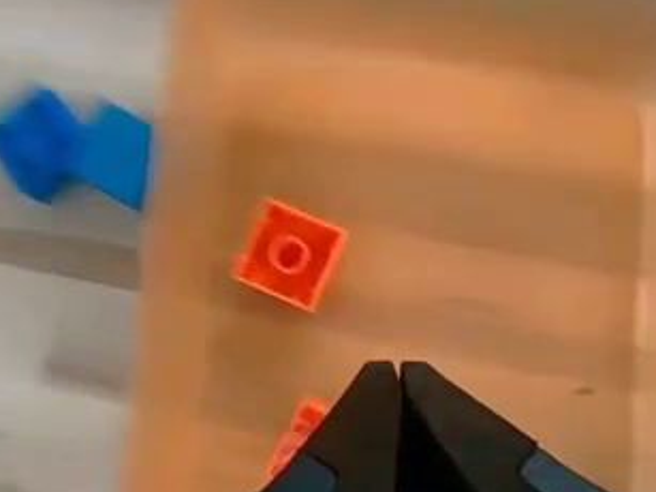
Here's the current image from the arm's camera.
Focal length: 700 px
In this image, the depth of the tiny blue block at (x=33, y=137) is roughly 261 mm.
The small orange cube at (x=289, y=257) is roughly 32 mm across.
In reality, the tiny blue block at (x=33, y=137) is 33 mm wide.
